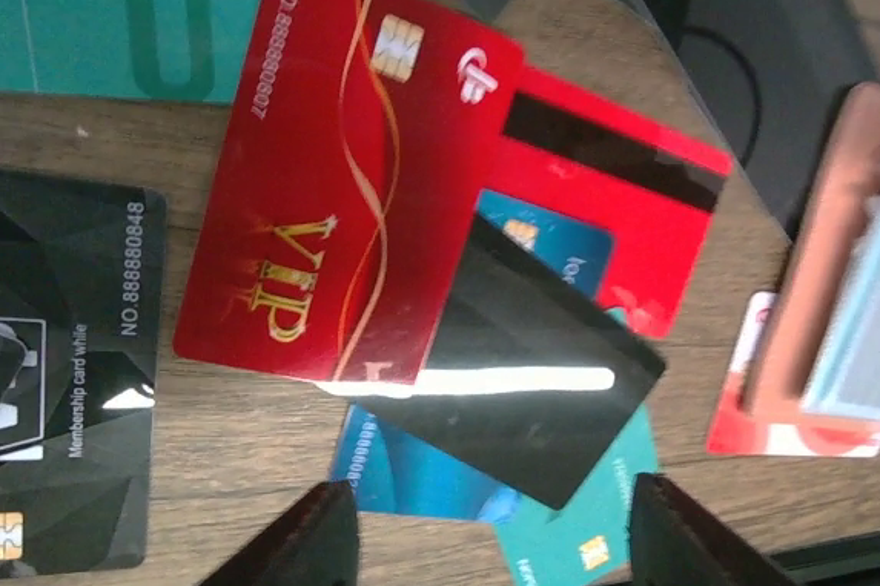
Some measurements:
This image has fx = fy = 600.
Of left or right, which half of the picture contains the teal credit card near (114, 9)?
left

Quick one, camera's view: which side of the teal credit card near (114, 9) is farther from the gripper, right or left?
left

